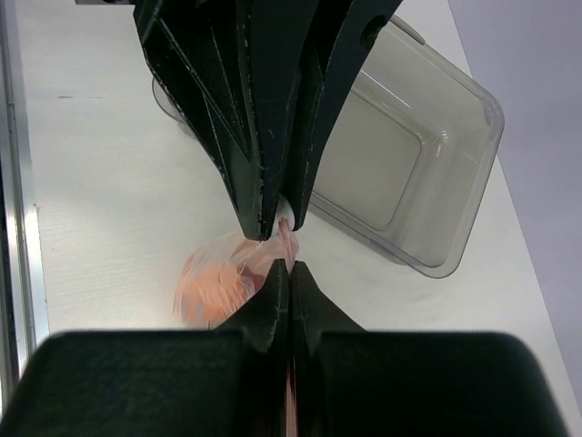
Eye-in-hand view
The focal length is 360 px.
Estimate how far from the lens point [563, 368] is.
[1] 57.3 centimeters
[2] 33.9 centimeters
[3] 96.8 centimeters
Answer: 1
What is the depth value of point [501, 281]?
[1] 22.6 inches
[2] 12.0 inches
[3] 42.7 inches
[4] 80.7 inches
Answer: 1
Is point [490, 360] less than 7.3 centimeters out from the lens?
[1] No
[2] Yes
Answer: 2
